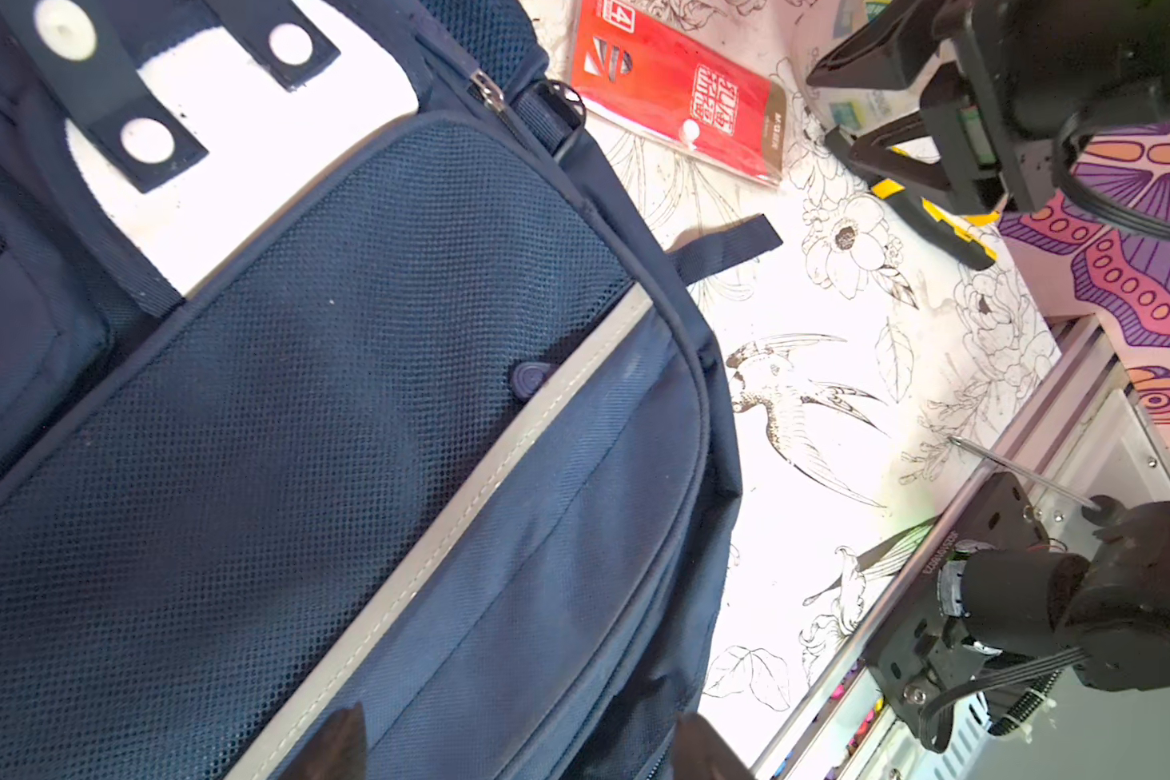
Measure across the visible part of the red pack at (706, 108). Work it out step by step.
Physical size: about 16.1 cm
Endpoints: (576, 38), (782, 149)
Apparent size = sqrt((782 - 576)^2 + (149 - 38)^2) = 234 px
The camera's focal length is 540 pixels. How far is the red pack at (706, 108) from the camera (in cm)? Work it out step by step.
Distance from the camera = focal length * physical size / apparent size = 540 * 16.1 / 234 = 37.2 cm
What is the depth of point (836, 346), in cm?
37.8
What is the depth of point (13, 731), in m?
0.143
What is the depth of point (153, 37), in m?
0.176
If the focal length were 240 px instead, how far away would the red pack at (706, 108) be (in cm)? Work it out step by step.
Distance from the camera = focal length * physical size / apparent size = 240 * 16.1 / 234 = 16.5 cm
